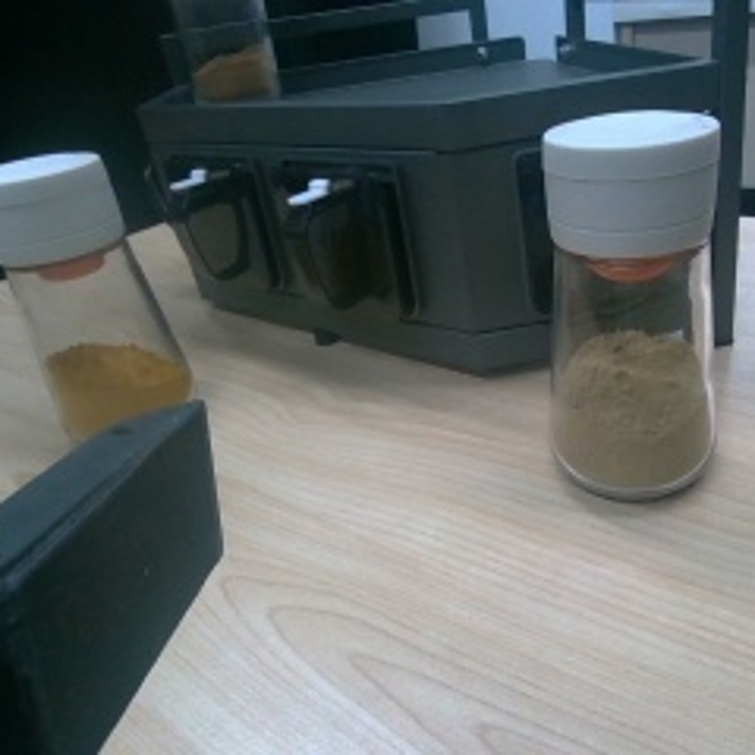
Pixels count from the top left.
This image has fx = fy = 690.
The camera is separated from the white cap seen at (42, 202) by 30 centimeters.
Measured along its longest side, the jar seen at (630, 162) is about 15 centimeters.
The true width of the jar seen at (630, 162) is 6 centimeters.
